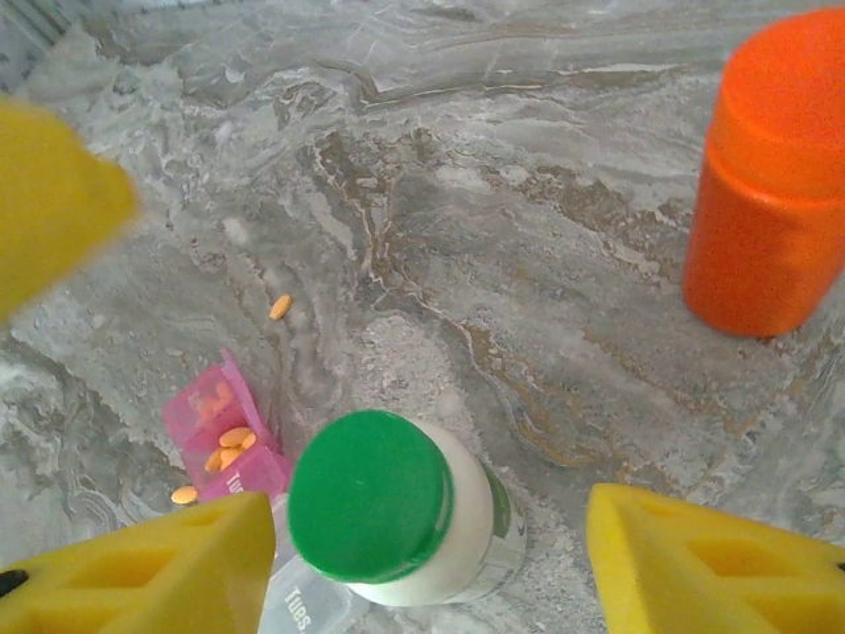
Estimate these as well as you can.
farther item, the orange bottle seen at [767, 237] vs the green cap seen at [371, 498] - The orange bottle.
